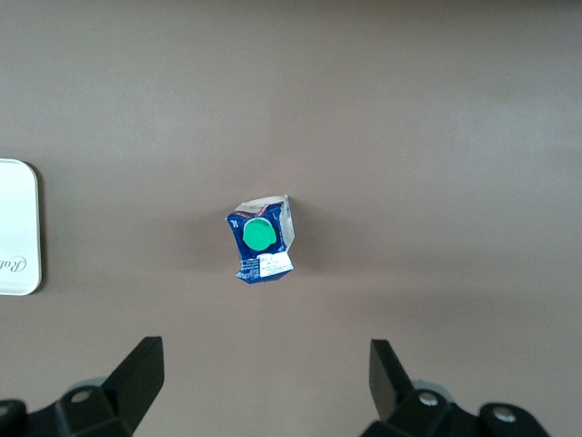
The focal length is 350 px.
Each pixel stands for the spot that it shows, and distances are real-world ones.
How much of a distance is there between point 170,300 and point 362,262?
32.2 cm

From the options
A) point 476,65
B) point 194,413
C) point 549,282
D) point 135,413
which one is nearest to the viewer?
point 135,413

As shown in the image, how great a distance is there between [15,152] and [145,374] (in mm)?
592

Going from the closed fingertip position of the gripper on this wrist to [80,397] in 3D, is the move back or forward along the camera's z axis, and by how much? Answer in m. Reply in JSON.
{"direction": "back", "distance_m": 0.059}

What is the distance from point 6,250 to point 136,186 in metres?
0.241

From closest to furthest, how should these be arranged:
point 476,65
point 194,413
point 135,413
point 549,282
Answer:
point 135,413 → point 476,65 → point 549,282 → point 194,413

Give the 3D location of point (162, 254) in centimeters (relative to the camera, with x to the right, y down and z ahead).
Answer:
(-21.3, 5.6, 57.1)

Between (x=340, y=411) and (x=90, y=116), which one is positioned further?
(x=340, y=411)

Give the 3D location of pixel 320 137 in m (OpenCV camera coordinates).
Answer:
(0.042, -0.127, 0.542)

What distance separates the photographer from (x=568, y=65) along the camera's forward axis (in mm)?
521

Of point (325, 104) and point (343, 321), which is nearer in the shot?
point (325, 104)

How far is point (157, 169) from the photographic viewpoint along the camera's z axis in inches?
21.73

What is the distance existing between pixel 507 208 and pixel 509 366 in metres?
0.269

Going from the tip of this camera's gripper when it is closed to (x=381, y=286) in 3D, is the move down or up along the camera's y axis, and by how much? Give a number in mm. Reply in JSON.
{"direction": "down", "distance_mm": 48}

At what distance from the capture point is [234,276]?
0.575 meters

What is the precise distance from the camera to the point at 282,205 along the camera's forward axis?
0.419 meters

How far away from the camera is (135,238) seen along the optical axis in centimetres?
56.8

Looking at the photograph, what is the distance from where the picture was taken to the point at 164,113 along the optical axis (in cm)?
53.9

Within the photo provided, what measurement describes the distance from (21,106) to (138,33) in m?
0.218

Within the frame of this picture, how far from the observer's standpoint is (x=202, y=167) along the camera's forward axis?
550 millimetres

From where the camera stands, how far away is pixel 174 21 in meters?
0.520

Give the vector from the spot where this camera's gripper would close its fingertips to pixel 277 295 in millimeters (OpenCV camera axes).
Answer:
(-15, 64, 414)

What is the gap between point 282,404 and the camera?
0.605 metres

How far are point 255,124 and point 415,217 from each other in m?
0.290

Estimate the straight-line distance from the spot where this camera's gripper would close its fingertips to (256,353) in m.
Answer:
0.462

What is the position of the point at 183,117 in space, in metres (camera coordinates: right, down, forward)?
(-0.169, -0.157, 0.540)
